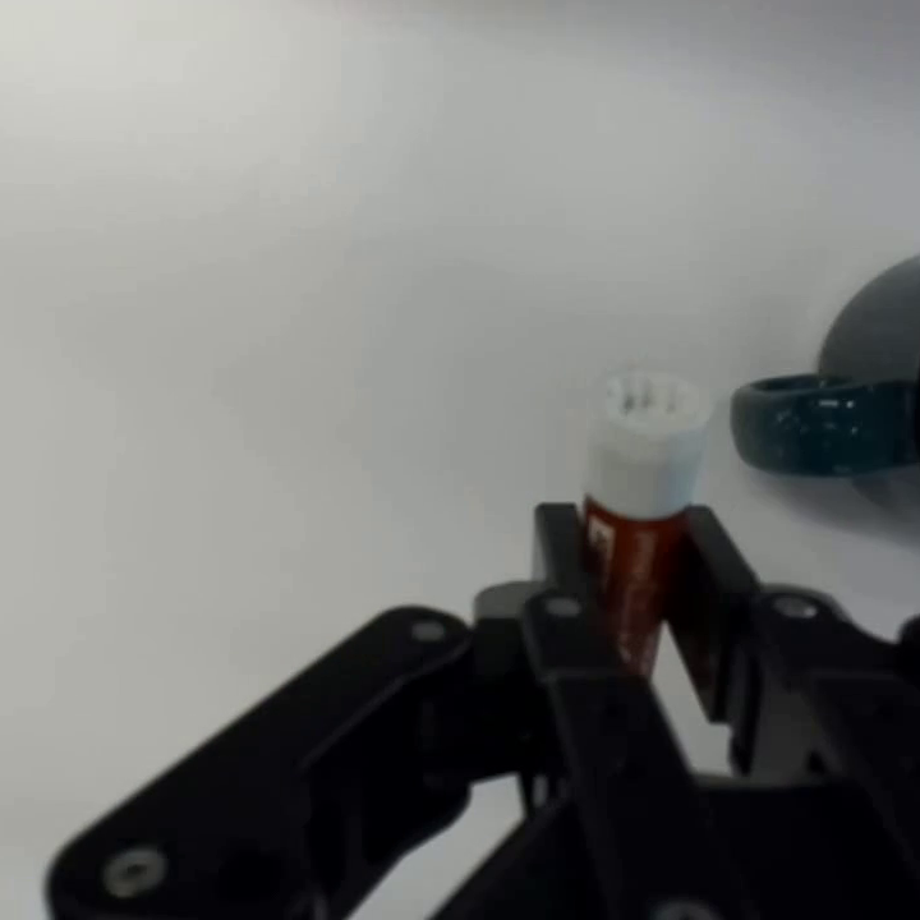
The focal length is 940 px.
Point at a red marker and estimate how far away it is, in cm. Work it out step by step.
Location: (644, 458)
Opposite edges: (584, 507), (683, 531)
Size in pixels = √((683 − 584)² + (531 − 507)²) = 102 px
Actual size ≈ 1.8 cm
Depth = focal length × actual size / size in pixels = 940 × 1.8 / 102 = 16.6 cm
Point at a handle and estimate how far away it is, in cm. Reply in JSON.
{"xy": [820, 426], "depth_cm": 25.4}
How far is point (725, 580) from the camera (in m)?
0.136
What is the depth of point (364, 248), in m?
0.330
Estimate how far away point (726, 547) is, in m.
0.148
